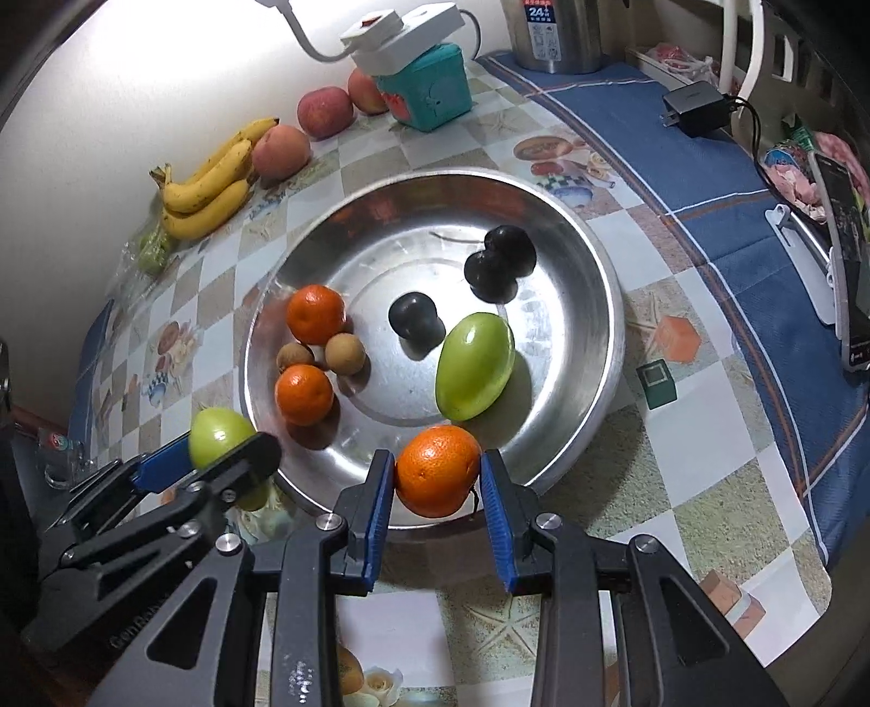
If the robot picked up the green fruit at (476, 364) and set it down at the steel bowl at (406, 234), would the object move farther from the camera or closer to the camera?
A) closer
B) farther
B) farther
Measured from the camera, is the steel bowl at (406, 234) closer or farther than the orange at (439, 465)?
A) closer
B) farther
B) farther
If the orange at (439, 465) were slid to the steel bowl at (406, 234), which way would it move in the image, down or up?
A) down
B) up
B) up
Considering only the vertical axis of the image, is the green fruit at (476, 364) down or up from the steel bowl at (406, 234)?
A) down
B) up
A) down
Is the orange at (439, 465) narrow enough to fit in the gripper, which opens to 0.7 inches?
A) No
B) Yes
A) No
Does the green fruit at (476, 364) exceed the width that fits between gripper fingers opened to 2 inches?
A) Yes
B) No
B) No
